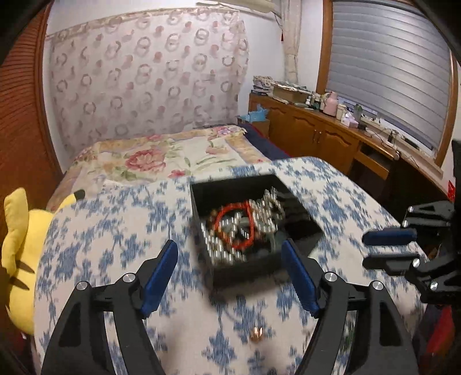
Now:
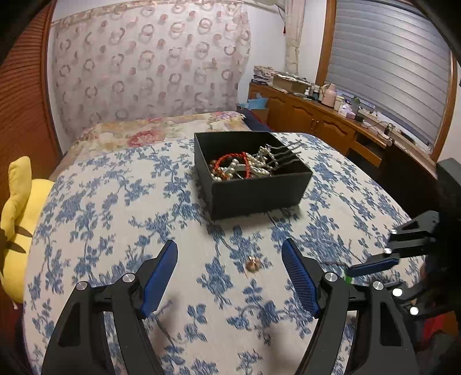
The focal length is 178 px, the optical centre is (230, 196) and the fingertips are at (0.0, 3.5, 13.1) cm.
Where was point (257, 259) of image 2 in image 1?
[261, 330]
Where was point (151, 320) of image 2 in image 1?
out of view
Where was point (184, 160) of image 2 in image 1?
[181, 208]
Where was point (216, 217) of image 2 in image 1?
[218, 286]
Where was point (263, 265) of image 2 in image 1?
[267, 335]
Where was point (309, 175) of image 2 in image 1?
[320, 235]
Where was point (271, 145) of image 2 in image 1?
[278, 189]
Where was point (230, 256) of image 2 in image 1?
[233, 328]
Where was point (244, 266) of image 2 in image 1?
[248, 337]
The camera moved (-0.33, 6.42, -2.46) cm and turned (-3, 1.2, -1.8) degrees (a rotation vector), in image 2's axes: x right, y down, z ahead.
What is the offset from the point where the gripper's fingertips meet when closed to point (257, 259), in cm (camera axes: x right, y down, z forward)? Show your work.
Same point in image 1: (261, 330)
Lens distortion: too large to triangulate
Depth by eye ~ 17.2 cm
Right of the camera ~ 2.8 cm
Down from the camera ~ 6.5 cm
Offset = (right, down, depth) - fingertips = (2.8, 6.5, 17.2) - (0.0, 3.5, 13.1) = (2.8, 3.0, 4.1) cm
Would the fingertips close on that exact spot? no
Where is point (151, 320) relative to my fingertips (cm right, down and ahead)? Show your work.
Same point in image 1: out of view, so can't triangulate
Depth by eye ~ 11.3 cm
Right of the camera ~ -6.7 cm
Down from the camera ~ 10.6 cm
Offset = (right, down, depth) - fingertips = (-6.7, 10.6, 11.3) - (0.0, 3.5, 13.1) = (-6.7, 7.1, -1.8) cm
Would the fingertips close on that exact spot? no
